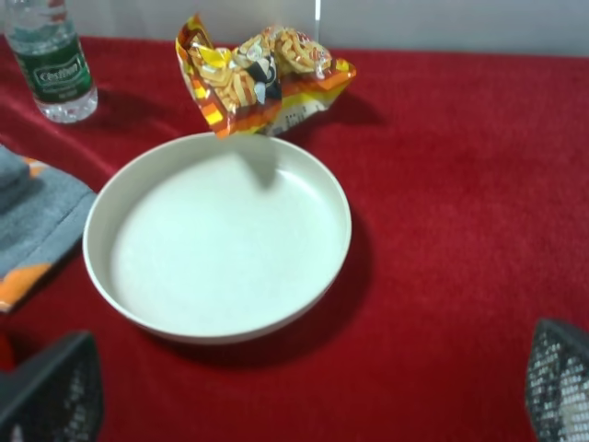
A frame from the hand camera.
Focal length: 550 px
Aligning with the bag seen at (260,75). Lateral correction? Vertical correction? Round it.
0.03 m to the left / 0.01 m up
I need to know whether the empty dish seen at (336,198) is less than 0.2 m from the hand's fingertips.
no
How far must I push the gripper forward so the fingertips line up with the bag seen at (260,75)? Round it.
approximately 0.41 m
